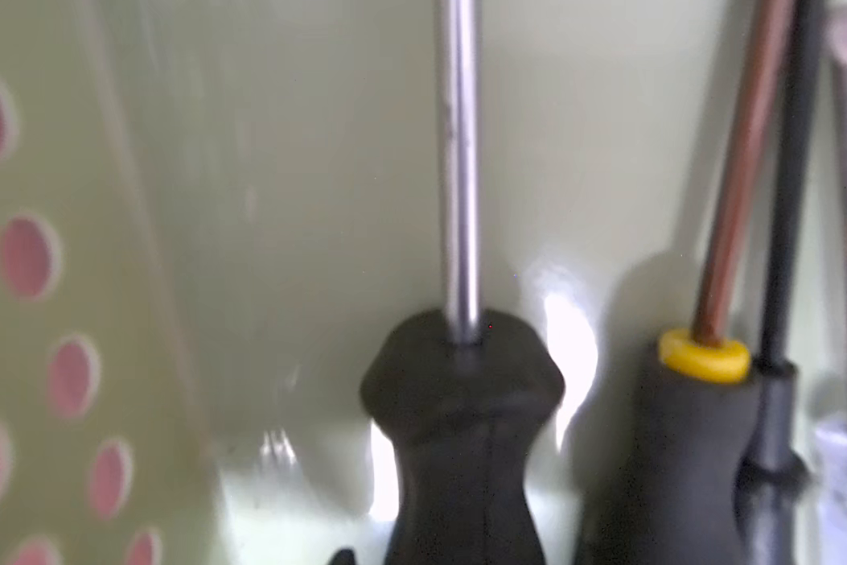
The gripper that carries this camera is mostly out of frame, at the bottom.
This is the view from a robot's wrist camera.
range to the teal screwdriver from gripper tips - 0.037 meters
